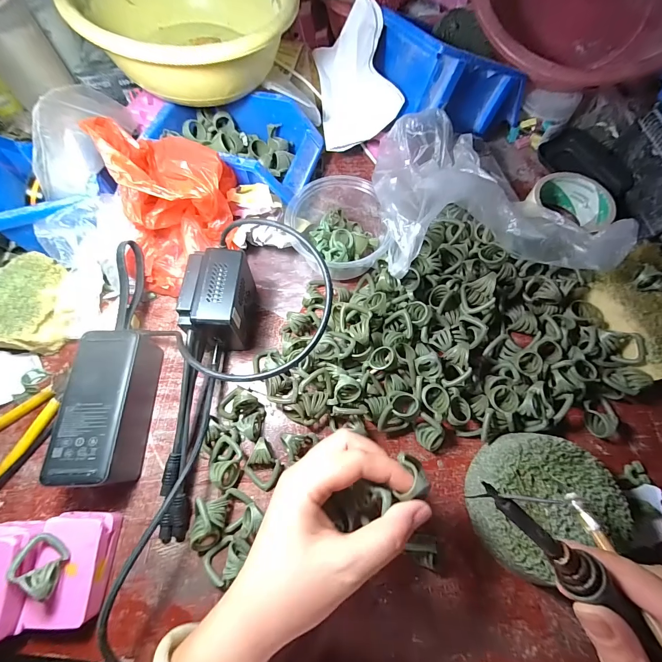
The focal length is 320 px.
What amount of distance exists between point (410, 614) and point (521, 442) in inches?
6.35

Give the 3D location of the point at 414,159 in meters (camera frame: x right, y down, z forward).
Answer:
(0.093, -0.192, 0.361)

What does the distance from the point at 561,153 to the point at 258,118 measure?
1.309ft

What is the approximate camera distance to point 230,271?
0.29 m

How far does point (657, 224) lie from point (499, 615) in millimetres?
414

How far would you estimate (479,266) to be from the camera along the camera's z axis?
0.34m

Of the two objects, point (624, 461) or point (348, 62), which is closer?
point (624, 461)

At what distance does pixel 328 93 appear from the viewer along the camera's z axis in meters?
0.43

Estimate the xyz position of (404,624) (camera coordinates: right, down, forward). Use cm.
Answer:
(5.7, 22.8, 25.0)

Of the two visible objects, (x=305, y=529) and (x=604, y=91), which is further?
(x=604, y=91)

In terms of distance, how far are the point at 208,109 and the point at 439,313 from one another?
381 mm

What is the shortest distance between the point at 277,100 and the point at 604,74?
1.133 ft

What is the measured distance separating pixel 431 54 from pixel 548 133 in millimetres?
206

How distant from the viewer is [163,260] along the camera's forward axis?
34.9cm

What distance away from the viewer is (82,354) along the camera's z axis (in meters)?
0.29

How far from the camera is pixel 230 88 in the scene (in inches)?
13.90

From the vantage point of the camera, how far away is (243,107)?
40.1 centimetres

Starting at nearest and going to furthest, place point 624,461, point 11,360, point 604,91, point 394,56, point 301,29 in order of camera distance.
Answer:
point 624,461 < point 11,360 < point 394,56 < point 604,91 < point 301,29

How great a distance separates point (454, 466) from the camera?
0.964 ft

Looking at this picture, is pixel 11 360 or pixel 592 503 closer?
pixel 592 503

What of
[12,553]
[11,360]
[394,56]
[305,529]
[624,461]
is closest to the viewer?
[305,529]

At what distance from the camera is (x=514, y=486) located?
24.8 centimetres

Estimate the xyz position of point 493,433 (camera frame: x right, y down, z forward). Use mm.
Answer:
(151, 95, 300)
